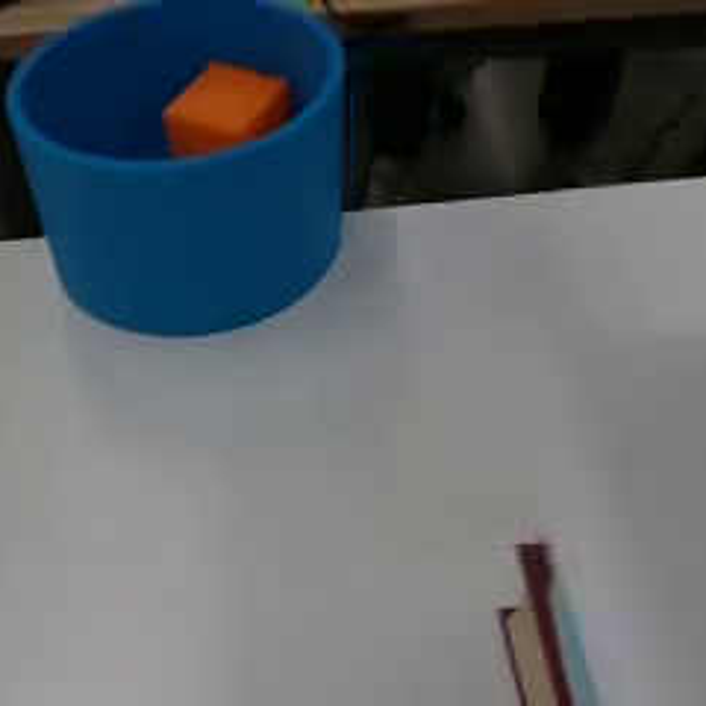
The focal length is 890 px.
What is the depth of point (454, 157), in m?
1.531
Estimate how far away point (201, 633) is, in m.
0.343
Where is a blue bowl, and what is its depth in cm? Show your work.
Pixel: (189, 222)
Endpoints: (25, 167), (342, 167)
Span in the image = 342 - 25 = 317 px
Real span ~ 15.3 cm
Distance from the camera = focal length * real span / span in the image = 890 * 15.3 / 317 = 43.0 cm
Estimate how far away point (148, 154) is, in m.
0.521
